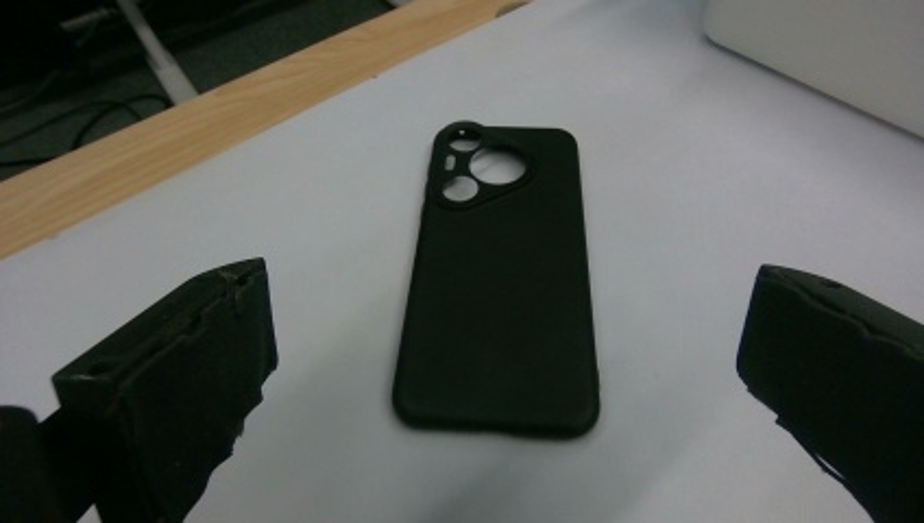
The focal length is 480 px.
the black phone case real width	3.0in
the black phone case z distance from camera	7.0in
